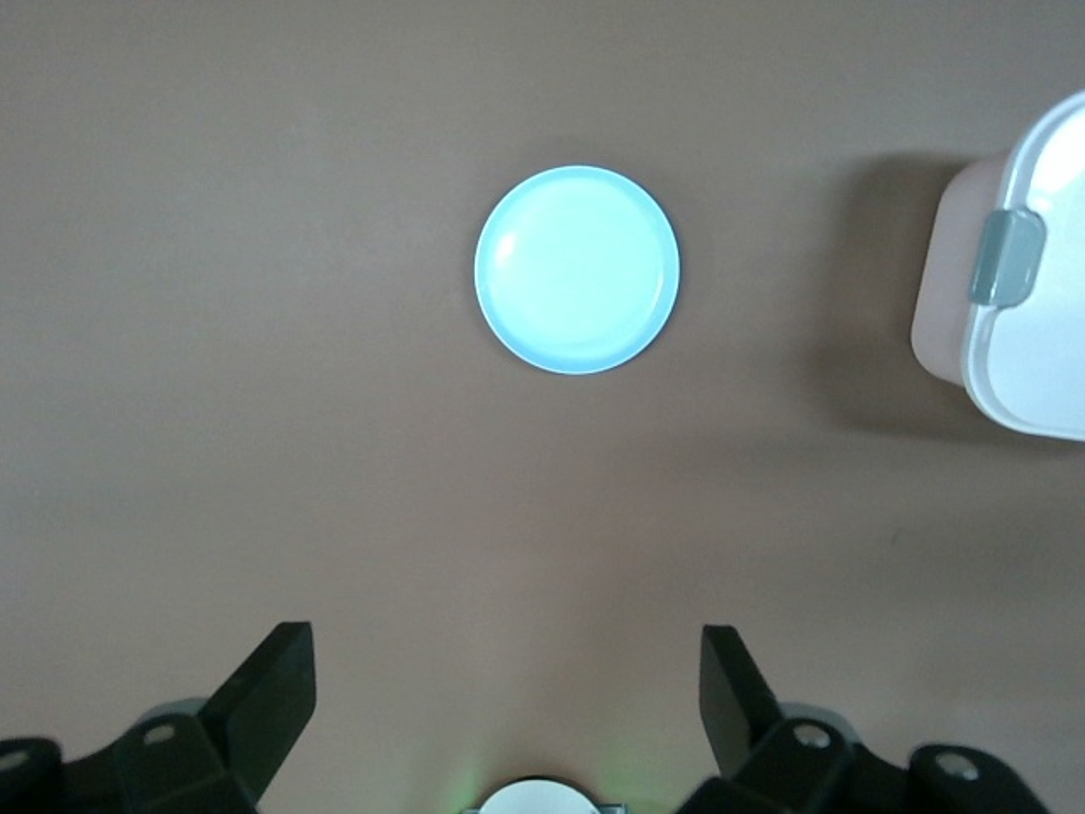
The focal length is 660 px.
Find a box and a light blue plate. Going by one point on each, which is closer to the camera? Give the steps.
Box: pixel (1038, 333), depth ≈ 46.0 cm
Light blue plate: pixel (577, 268), depth ≈ 60.7 cm
Comparison: 46.0 < 60.7
Answer: box
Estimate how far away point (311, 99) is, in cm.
59.1
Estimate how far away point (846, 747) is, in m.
0.10
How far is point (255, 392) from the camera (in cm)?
64.9
